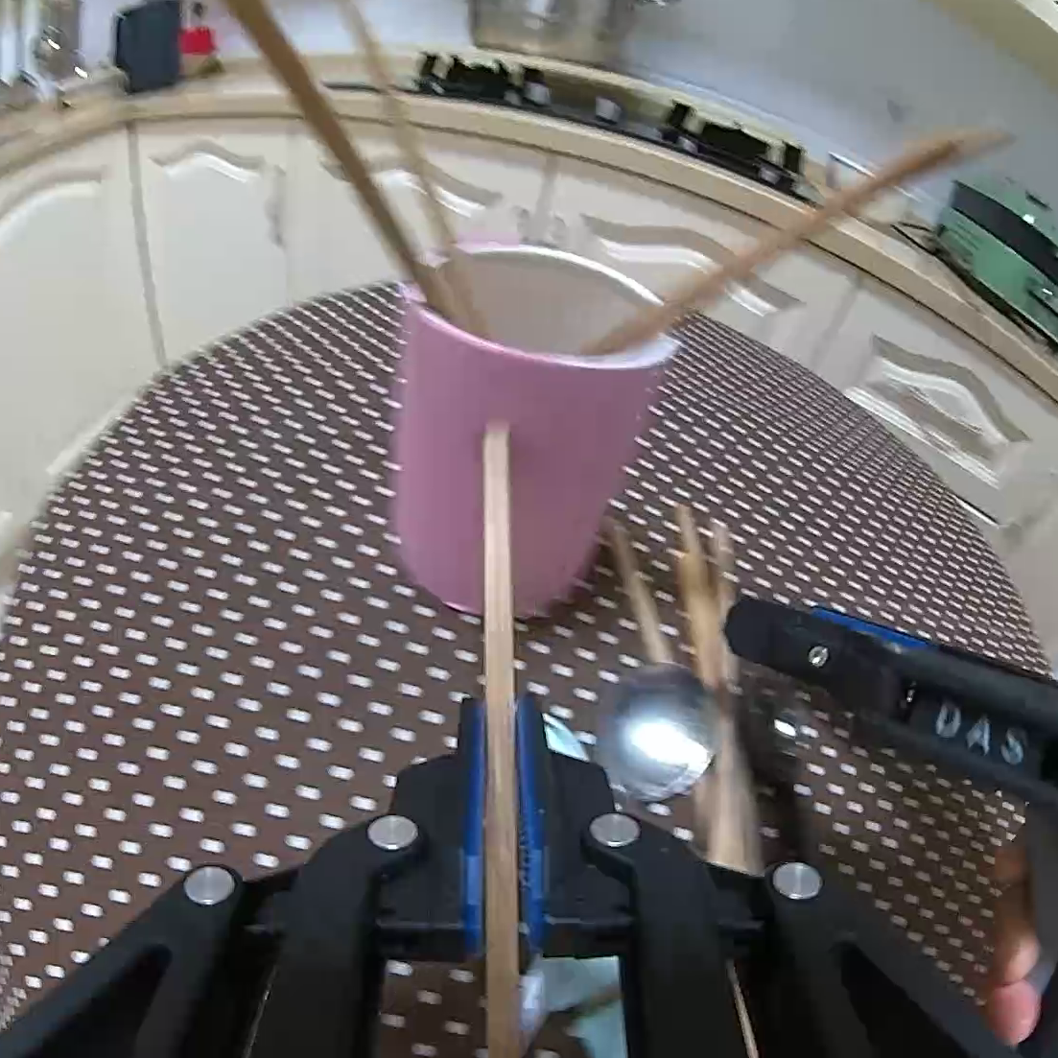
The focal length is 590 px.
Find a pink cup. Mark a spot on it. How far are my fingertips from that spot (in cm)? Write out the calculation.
Where the fingertips would meet: at (491, 721), depth ~ 13.1 cm
Pink cup: at (576, 416), depth ~ 15.4 cm
Ahead = object depth - fingertip depth = 15.4 - 13.1 = 2.3 cm
Right of the fingertips ~ 2.2 cm
Down from the fingertips ~ -7.5 cm
Total distance = sqrt(ahead**2 + right**2 + down**2) = sqrt(2.3**2 + 2.2**2 + (-7.5)**2) = 8.1 cm
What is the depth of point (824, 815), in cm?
18.6
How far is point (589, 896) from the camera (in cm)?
7.1
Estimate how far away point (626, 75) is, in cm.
83.3
